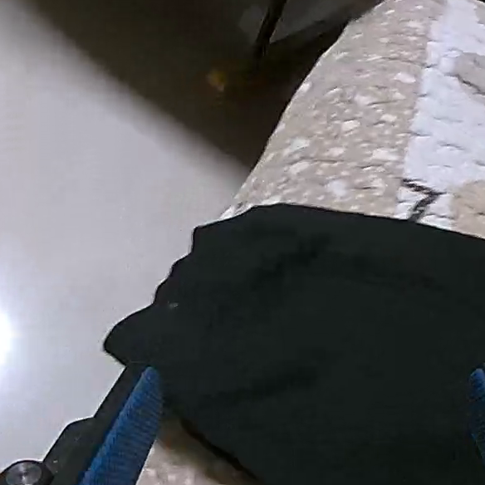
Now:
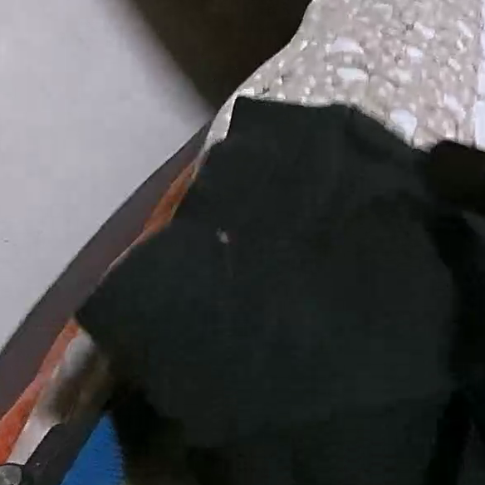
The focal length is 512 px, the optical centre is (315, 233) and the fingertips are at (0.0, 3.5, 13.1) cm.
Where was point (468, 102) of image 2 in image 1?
[402, 144]
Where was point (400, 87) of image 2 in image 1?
[335, 161]
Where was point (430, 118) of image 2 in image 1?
[358, 176]
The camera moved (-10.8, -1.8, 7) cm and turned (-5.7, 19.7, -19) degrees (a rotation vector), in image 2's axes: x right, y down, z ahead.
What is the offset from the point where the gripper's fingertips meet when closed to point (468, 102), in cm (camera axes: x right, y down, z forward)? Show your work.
Same point in image 1: (402, 144)
Lens distortion: large, but it has little effect on this depth
With the camera's turn undone = (402, 144) rotated by (5.7, -19.7, 19) degrees = (261, 96)
Disparity in x = 261 - 468 = -207 px
Pixels from centre = 261 - 315 = -54 px
Depth = (focal length × move right - pixels from centre × move ahead) / disparity = (512 × (-10.8) - (-54) × 7) / (-207) = (-5529.6 - (-378)) / (-207) = -5151.6 / (-207) = 24.9 cm
Right of the camera ≈ 7.9 cm
Down from the camera ≈ -6.7 cm
From the fingertips = (right, down, depth) - fingertips = (7.9, -6.7, 24.9) - (0.0, 3.5, 13.1) = (7.9, -10.2, 11.8) cm
Between the fingers? no
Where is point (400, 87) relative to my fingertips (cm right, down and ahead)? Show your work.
Same point in image 1: (335, 161)
Lens distortion: small
With the camera's turn undone = (335, 161) rotated by (5.7, -19.7, 19) degrees = (189, 86)
Disparity in x = 189 - 400 = -211 px
Pixels from centre = 189 - 315 = -126 px
Depth = (focal length × move right - pixels from centre × move ahead) / disparity = (512 × (-10.8) - (-126) × 7) / (-211) = (-5529.6 - (-882)) / (-211) = -4647.6 / (-211) = 22.0 cm
Right of the camera ≈ 3.8 cm
Down from the camera ≈ -6.5 cm
From the fingertips = (right, down, depth) - fingertips = (3.8, -6.5, 22.0) - (0.0, 3.5, 13.1) = (3.8, -10.0, 8.9) cm
Between the fingers? no
